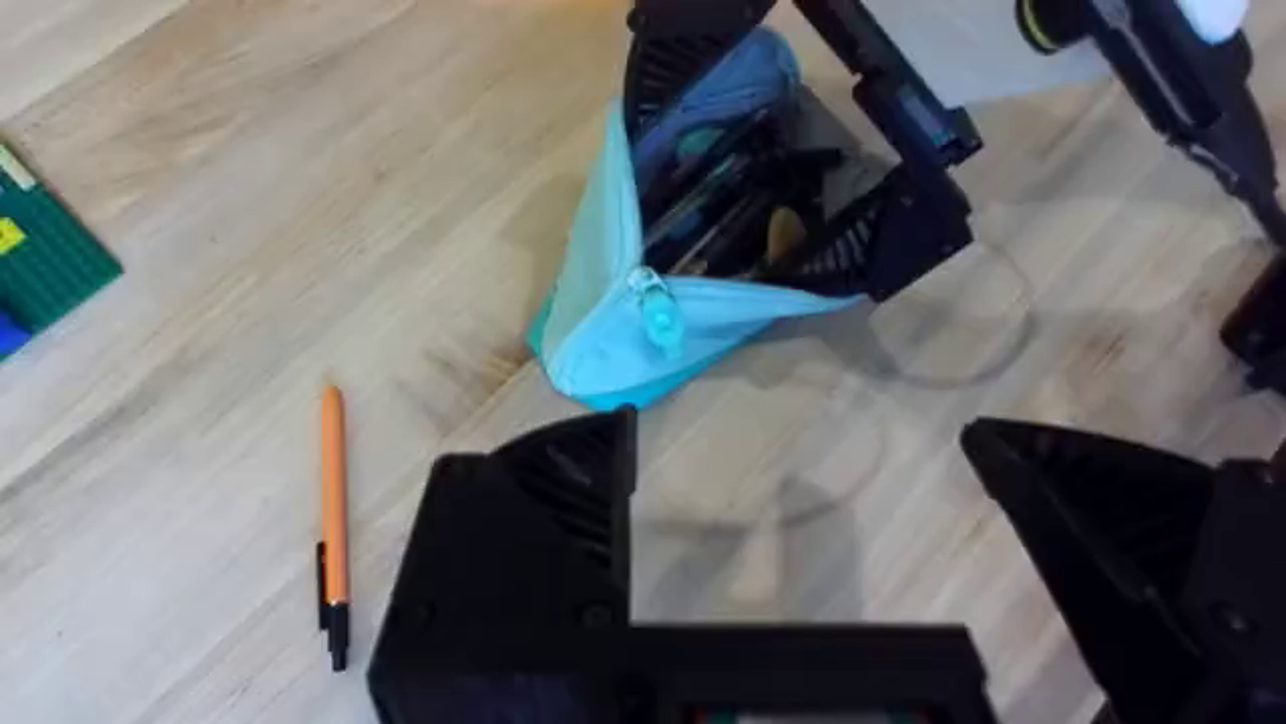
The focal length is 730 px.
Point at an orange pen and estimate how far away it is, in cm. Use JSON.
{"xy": [332, 550], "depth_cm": 37.7}
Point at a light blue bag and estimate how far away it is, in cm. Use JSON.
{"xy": [631, 328], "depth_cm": 36.0}
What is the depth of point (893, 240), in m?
0.333
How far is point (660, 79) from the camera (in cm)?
33.2
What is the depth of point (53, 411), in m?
0.390
